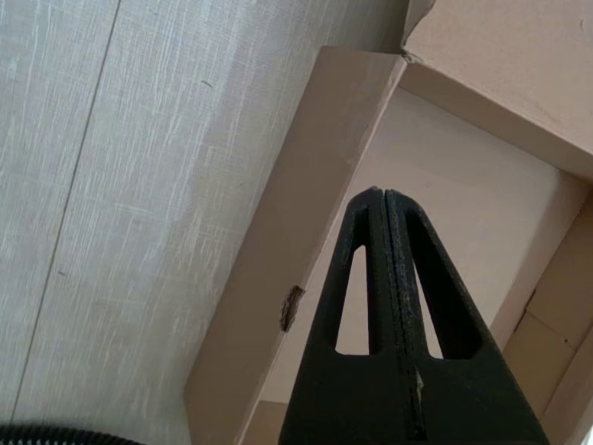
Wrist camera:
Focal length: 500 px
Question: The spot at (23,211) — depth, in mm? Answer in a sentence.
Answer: The camera is separated from the spot at (23,211) by 330 millimetres.

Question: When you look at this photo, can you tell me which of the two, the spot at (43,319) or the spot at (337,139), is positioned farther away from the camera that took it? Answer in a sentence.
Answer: Out of the spot at (43,319) and the spot at (337,139), the one further from the camera is the spot at (43,319).

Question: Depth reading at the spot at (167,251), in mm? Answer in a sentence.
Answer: The estimated depth of the spot at (167,251) from the camera is 366 millimetres.

